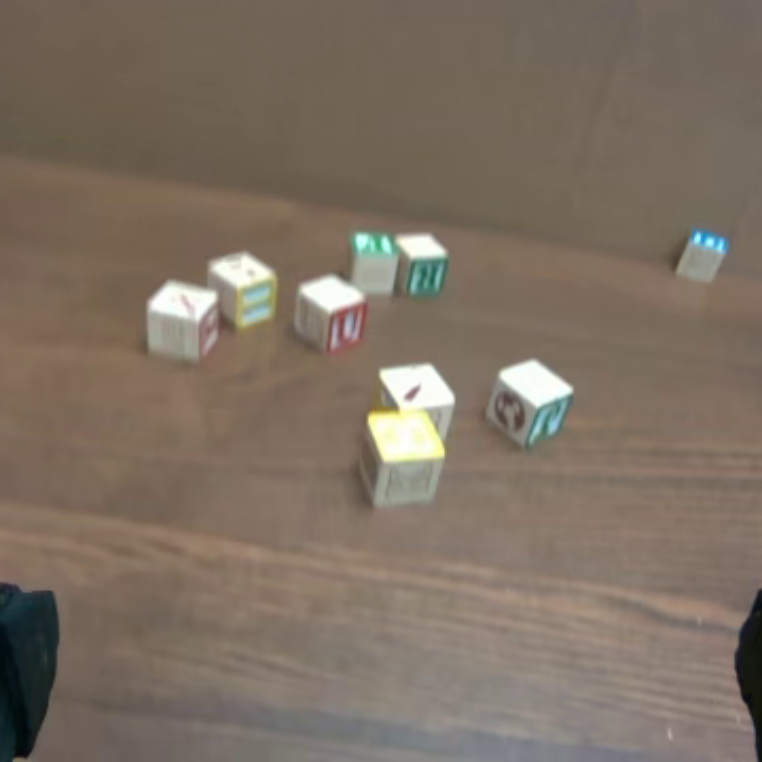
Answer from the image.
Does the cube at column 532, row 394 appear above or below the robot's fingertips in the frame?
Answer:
Above.
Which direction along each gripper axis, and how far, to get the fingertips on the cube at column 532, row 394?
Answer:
Right 8.2 centimeters; down 8.9 centimeters; forward 24.4 centimeters.
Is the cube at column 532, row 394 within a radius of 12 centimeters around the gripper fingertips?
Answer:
No.
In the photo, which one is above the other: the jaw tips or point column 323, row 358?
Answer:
Point column 323, row 358.
